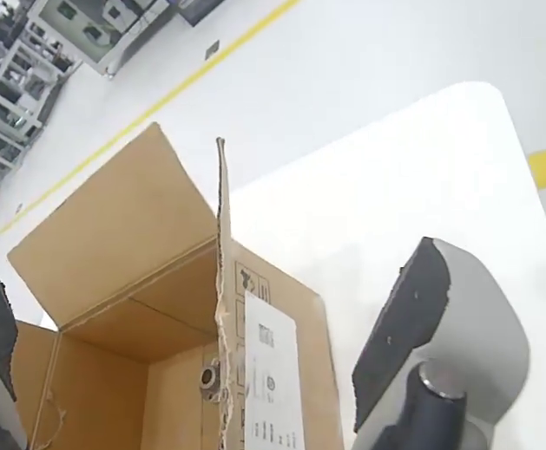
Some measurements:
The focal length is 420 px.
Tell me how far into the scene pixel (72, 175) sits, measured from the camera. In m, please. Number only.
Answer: 3.141
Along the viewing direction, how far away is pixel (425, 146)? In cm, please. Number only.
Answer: 48.7
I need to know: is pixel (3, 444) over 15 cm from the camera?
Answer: nope
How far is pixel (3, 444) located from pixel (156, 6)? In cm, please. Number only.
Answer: 361.1
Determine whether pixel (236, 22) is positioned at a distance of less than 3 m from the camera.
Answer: yep
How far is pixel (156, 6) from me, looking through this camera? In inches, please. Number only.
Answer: 122.8
